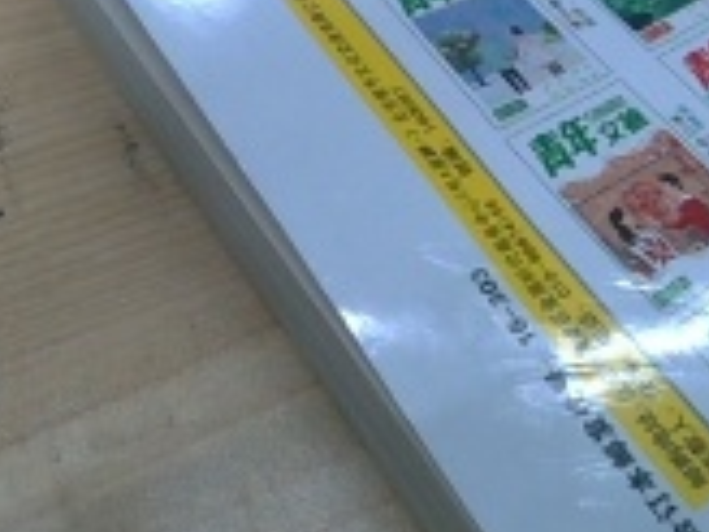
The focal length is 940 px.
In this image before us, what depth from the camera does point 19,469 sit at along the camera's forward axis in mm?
132

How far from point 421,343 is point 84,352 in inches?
2.06

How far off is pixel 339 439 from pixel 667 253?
0.054 metres

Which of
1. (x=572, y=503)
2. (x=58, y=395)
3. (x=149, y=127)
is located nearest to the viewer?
(x=572, y=503)

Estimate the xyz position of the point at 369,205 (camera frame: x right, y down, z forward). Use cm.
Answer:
(0.2, -0.9, 13.4)

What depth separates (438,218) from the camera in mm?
134

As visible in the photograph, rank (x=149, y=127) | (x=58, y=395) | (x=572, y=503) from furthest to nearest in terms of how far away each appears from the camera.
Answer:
(x=149, y=127)
(x=58, y=395)
(x=572, y=503)

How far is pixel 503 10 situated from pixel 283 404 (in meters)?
0.074

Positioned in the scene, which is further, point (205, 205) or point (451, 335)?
point (205, 205)

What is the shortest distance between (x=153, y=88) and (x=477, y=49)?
53mm

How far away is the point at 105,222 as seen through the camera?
6.01 inches

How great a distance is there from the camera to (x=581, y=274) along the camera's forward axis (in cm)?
13.3

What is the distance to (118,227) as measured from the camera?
0.499 feet

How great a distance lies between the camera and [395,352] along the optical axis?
4.87 inches

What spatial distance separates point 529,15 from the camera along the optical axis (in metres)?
0.156

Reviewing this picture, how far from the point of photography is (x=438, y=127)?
0.142 metres

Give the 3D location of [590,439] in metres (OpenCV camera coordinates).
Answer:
(0.029, 0.021, 0.122)

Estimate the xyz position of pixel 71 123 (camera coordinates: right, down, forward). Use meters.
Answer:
(-0.050, -0.025, 0.162)

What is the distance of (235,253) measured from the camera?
14.8cm

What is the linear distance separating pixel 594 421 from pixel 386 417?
0.026m

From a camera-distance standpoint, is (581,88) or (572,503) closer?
(572,503)
